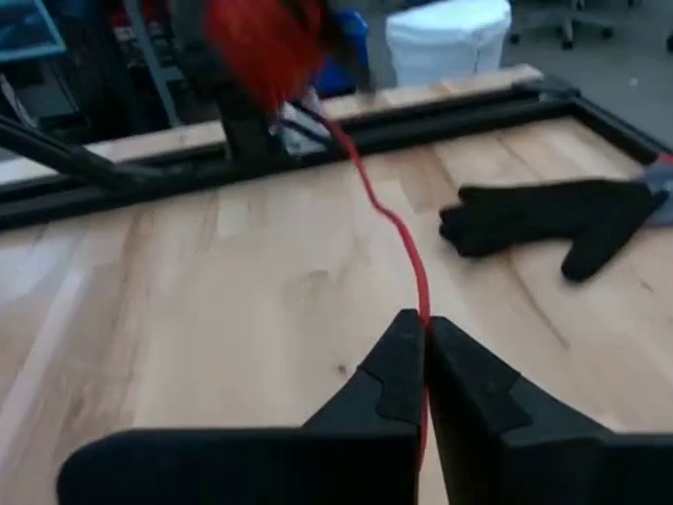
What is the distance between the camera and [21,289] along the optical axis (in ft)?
1.333

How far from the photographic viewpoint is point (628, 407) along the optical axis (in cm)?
23.2

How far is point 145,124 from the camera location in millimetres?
2294

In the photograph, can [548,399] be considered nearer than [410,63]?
Yes

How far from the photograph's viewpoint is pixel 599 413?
23.3cm

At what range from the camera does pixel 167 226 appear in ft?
1.473

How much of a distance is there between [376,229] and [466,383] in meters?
0.326

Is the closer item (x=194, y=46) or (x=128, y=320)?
(x=128, y=320)

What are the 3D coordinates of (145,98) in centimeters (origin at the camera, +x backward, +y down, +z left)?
(-228.8, -74.1, 91.5)

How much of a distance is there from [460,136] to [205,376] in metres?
0.364

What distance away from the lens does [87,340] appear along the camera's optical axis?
13.62 inches

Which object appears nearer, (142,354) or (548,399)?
(548,399)

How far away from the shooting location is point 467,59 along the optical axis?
57.57 inches

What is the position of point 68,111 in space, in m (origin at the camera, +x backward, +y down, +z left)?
(-2.250, -0.659, 1.247)

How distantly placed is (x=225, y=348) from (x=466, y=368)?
0.265m

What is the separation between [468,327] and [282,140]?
11.84 inches

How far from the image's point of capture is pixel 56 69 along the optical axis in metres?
2.082
